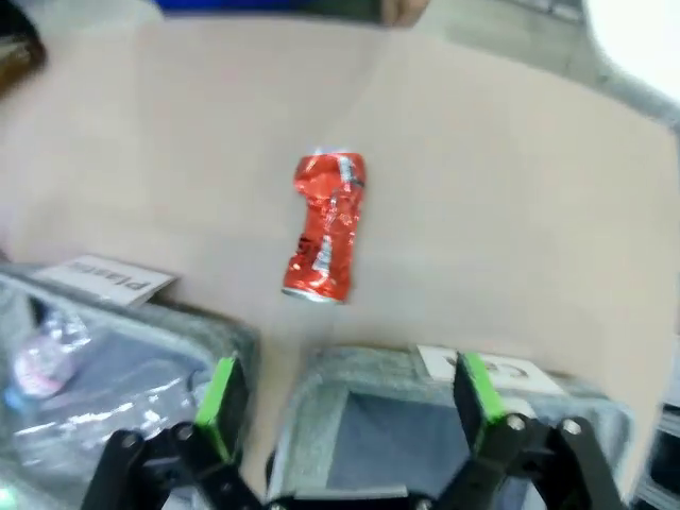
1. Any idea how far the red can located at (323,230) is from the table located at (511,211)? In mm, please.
177
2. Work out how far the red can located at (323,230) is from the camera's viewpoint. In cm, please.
29.8
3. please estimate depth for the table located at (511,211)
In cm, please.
33.2
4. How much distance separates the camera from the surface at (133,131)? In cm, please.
35.0
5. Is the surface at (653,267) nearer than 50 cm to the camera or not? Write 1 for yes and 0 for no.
1
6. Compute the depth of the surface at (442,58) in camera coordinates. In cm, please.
34.8
